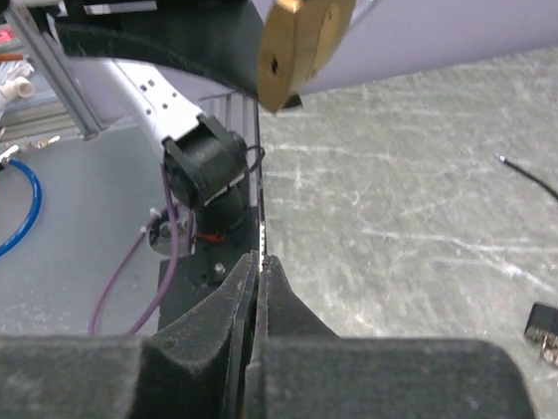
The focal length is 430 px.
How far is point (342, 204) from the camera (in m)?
0.559
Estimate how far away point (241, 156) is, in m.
0.473
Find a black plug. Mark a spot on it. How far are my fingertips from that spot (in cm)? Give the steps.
Where the fingertips would meet: at (260, 265), depth ≈ 14.9 cm
Black plug: at (549, 321), depth ≈ 39.3 cm
Forward = object depth − fingertip depth = 39.3 − 14.9 = 24.4 cm
Right of the fingertips ≈ 25.6 cm
Down from the fingertips ≈ 8.3 cm
Distance = √(forward² + right² + down²) = √(24.4² + 25.6² + 8.3²) = 36.3 cm
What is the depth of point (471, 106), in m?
0.635
